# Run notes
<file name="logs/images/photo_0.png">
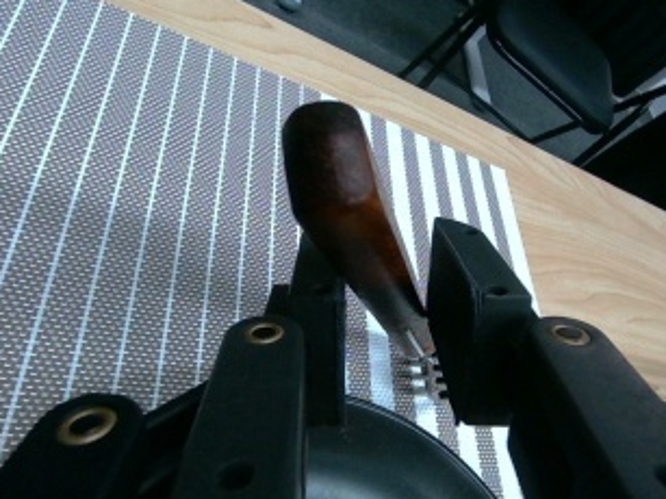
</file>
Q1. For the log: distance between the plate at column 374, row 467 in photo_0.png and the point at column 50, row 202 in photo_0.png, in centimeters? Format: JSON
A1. {"result_cm": 14.7}

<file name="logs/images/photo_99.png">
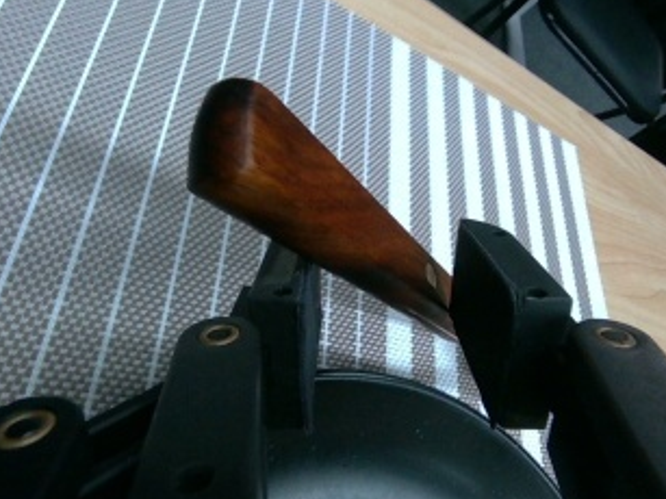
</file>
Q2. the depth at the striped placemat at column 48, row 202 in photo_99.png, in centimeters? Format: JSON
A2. {"result_cm": 12.5}

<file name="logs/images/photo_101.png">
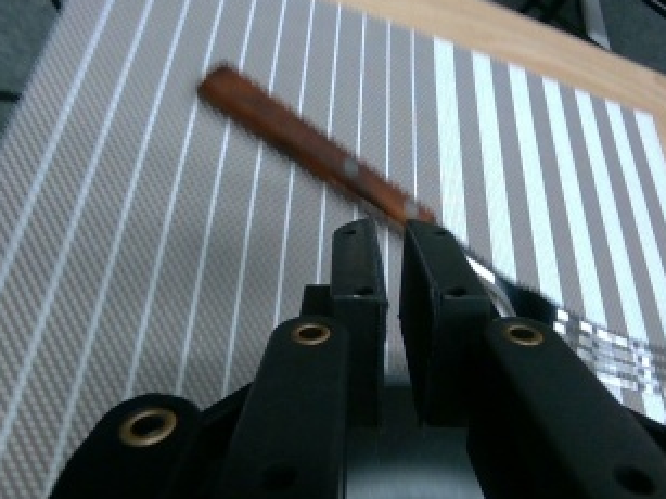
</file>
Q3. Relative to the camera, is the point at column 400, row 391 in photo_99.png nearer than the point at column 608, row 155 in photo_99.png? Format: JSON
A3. {"result": true}

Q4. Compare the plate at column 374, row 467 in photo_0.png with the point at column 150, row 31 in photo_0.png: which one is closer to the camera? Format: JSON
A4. {"result": "plate at column 374, row 467 in photo_0.png"}

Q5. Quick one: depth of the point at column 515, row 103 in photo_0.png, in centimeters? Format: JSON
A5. {"result_cm": 170.3}

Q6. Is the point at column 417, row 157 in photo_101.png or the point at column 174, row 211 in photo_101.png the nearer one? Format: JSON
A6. {"result": "point at column 174, row 211 in photo_101.png"}

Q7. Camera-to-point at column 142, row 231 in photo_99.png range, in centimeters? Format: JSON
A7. {"result_cm": 13.5}

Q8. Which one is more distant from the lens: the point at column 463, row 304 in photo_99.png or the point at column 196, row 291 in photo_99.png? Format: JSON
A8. {"result": "point at column 196, row 291 in photo_99.png"}

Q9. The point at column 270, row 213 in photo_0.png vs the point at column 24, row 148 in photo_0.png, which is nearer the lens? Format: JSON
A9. {"result": "point at column 24, row 148 in photo_0.png"}

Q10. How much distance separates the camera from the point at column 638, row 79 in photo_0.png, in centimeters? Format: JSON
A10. {"result_cm": 204.9}

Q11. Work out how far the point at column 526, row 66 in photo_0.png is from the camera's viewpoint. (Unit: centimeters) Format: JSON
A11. {"result_cm": 96.0}

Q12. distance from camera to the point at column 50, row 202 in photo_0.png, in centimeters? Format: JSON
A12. {"result_cm": 16.5}

